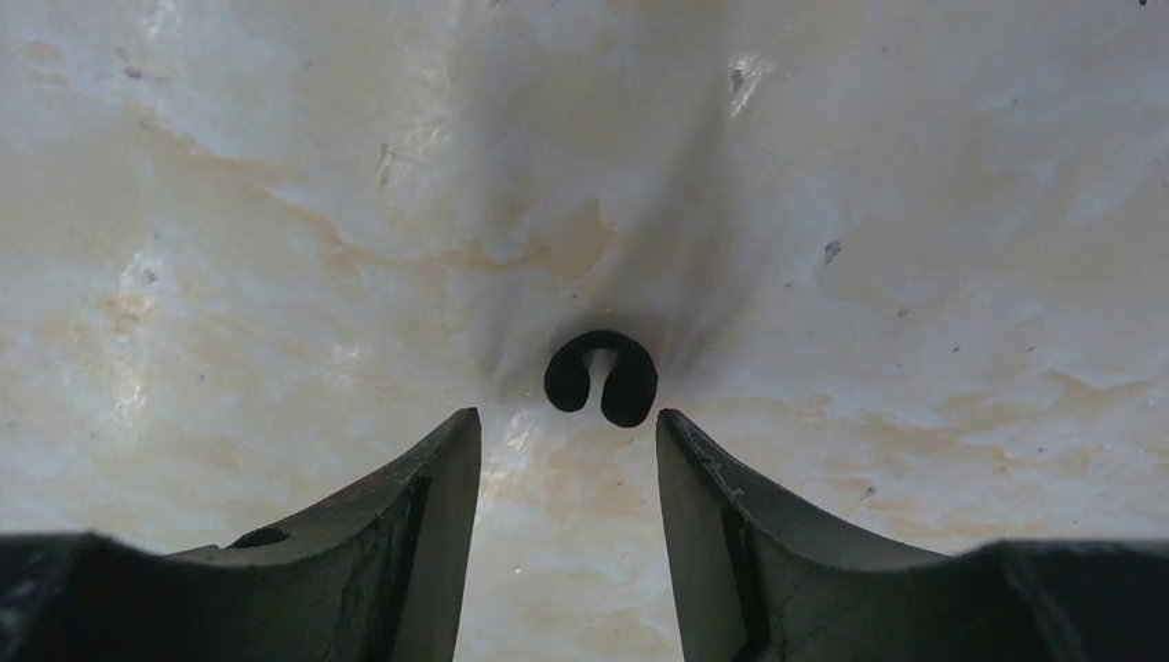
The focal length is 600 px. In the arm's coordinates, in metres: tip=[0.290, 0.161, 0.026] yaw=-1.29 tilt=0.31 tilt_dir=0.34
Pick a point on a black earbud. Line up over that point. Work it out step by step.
Black earbud: at (630, 382)
Spot straight below the gripper: (569, 416)
Offset right in the picture ~ 0.014 m
Offset up in the picture ~ 0.010 m
Picture right, in the arm's axes = (cos(yaw), sin(yaw)) = (cos(-1.29), sin(-1.29)) = (0.277, -0.961)
Picture up, in the arm's axes = (-sin(yaw), cos(yaw)) = (0.961, 0.277)
Move = offset right * picture right + offset up * picture up = 0.014 * (0.277, -0.961) + 0.010 * (0.961, 0.277) = (0.013, -0.011) m
Target = tip + move = (0.290, 0.161) + (0.013, -0.011) = (0.303, 0.150) m
Distance to move = sqrt(0.013**2 + (-0.011)**2) = 0.017 m
Lined up before the move (within 0.02 m)? 0.017 < 0.02, so yes
